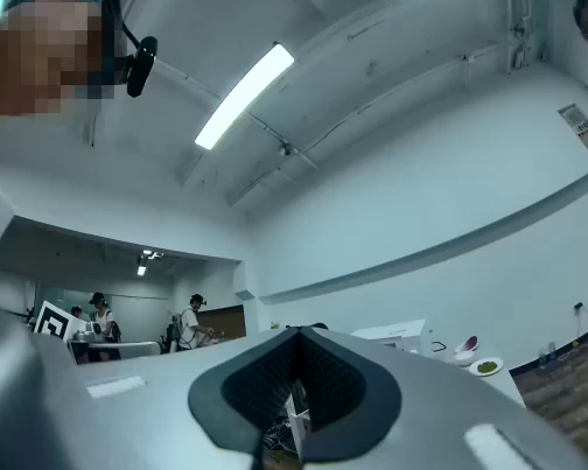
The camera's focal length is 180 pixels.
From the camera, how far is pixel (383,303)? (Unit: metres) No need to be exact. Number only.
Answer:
1.65
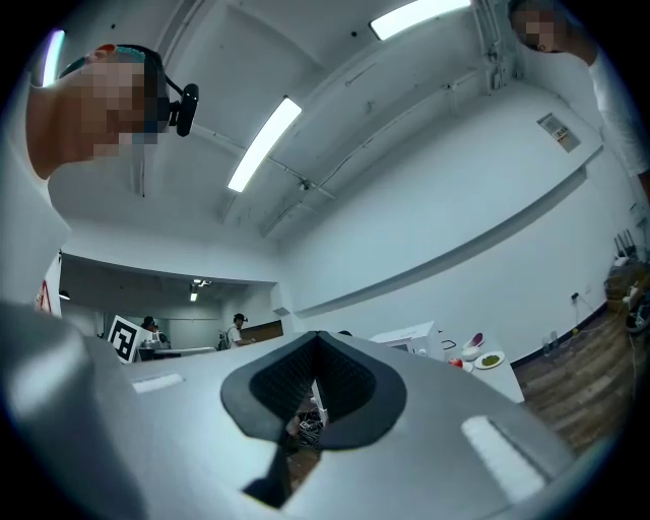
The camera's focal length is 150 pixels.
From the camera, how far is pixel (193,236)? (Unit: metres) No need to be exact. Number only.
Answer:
2.13
